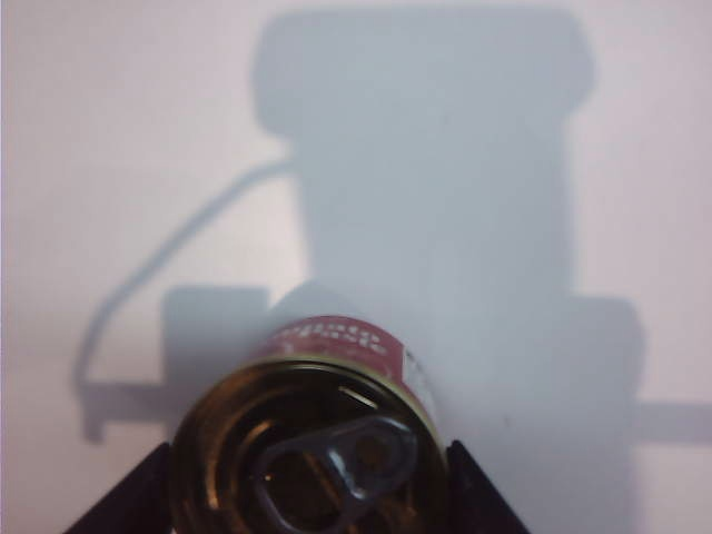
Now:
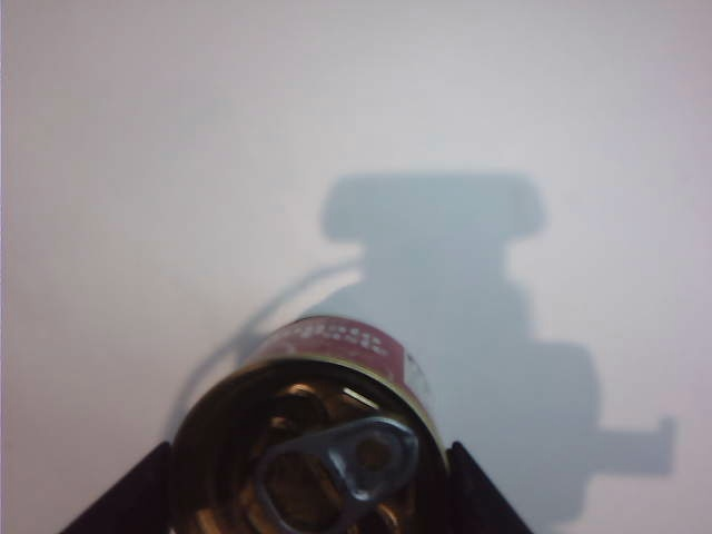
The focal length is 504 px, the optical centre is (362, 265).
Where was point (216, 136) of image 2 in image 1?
out of view
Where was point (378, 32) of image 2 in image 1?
out of view
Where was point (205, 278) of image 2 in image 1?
out of view
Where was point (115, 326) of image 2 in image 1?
out of view
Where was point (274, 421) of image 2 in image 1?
moved
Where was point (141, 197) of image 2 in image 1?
out of view
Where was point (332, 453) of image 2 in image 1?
moved
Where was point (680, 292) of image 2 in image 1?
out of view
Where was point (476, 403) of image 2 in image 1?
out of view
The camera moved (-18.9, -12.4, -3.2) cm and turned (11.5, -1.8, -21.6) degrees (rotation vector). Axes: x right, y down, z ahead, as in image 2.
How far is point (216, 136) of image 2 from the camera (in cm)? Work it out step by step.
In image 1: out of view, so can't triangulate
Depth ≈ 20.3 cm
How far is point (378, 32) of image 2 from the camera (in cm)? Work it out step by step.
In image 1: out of view, so can't triangulate
Depth ≈ 20.0 cm
